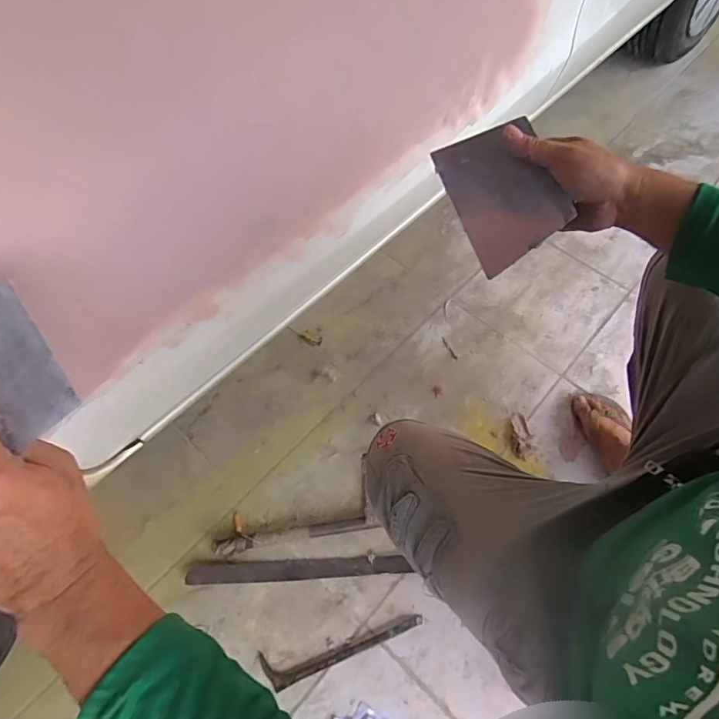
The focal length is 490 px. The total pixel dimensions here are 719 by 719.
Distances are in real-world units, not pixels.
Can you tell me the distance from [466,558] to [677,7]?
1618 millimetres

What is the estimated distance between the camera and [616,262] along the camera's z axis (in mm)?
1144

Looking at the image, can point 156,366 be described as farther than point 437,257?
No

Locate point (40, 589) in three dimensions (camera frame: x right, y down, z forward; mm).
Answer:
(-188, 136, 310)

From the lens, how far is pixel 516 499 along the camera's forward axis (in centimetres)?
59.6

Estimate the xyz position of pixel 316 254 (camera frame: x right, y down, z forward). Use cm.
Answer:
(-5.9, -14.7, 68.3)

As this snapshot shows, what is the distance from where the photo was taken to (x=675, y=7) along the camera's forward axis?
4.191ft

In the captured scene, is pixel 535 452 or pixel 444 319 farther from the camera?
pixel 444 319

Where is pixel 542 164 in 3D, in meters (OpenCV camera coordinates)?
(0.172, -0.184, 0.441)

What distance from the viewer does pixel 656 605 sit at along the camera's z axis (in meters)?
0.249

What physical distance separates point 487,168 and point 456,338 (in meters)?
0.624

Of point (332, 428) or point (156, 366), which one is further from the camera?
point (332, 428)

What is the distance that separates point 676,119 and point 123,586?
1.771 m

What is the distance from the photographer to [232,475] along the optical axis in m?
0.957

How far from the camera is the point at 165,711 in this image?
29.6cm

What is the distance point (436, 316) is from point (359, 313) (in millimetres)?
174

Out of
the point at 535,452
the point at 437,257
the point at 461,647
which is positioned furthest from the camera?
the point at 437,257

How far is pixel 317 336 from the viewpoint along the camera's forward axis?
1106mm

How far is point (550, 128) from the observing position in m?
1.394

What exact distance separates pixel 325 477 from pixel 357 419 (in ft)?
0.478

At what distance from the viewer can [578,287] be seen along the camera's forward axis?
111.9 cm

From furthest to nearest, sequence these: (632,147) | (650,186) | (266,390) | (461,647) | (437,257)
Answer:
1. (632,147)
2. (437,257)
3. (266,390)
4. (461,647)
5. (650,186)

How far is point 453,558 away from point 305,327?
65.5cm
